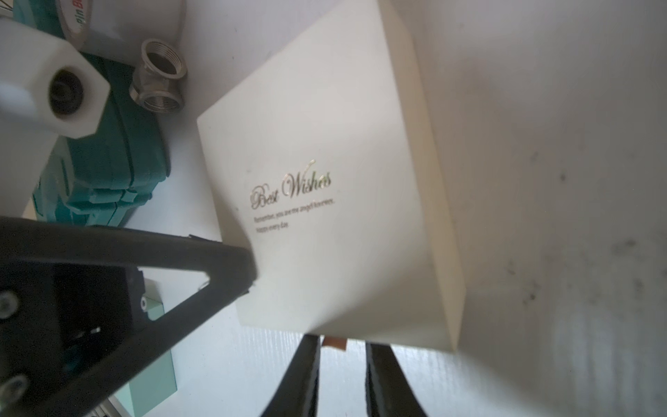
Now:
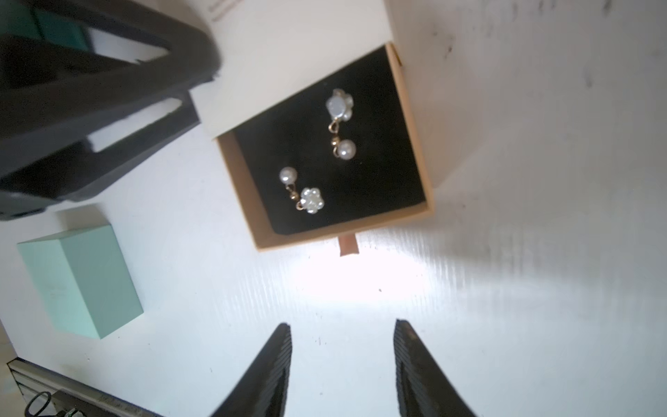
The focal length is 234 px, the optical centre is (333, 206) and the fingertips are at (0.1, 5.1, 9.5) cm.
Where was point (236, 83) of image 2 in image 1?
[270, 295]
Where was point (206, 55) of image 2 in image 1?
[244, 274]
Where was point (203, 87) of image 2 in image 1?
[241, 298]
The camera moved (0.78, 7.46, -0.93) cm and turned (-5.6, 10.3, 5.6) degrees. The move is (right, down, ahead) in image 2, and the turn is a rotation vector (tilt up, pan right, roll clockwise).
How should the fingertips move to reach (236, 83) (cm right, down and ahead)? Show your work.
Match in image 1: (270, 295)
Lens distortion: small
With the camera's turn undone = (270, 295) rotated by (5.6, -10.3, -5.6) degrees = (234, 282)
Shift in y = 282 - 83 = 199 px
Pixels from centre = 282 - 206 = 76 px
Depth = (focal length · move down - pixels from centre · move ahead) / shift = (234 · 7.46 - 76 · (-0.93)) / 199 = (1745.64 - (-70.68)) / 199 = 1816.32 / 199 = 9.1 cm
Right of the camera ≈ -3.8 cm
Down from the camera ≈ -4.5 cm
Offset = (right, down, depth) - fingertips = (-3.8, -4.5, 9.1) - (0.1, 5.1, 9.5) = (-3.9, -9.6, -0.4) cm
Is that point where the fingertips would close? no
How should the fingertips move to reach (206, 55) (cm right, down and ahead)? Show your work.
Match in image 1: (244, 274)
Lens distortion: small
With the camera's turn undone = (244, 274) rotated by (5.6, -10.3, -5.6) degrees = (202, 265)
Shift in y = 265 - 55 = 210 px
Pixels from centre = 265 - 206 = 59 px
Depth = (focal length · move down - pixels from centre · move ahead) / shift = (234 · 7.46 - 59 · (-0.93)) / 210 = (1745.64 - (-54.87)) / 210 = 1800.51 / 210 = 8.6 cm
Right of the camera ≈ -4.7 cm
Down from the camera ≈ -5.2 cm
Offset = (right, down, depth) - fingertips = (-4.7, -5.2, 8.6) - (0.1, 5.1, 9.5) = (-4.8, -10.3, -0.9) cm
Is that point where the fingertips would close? no
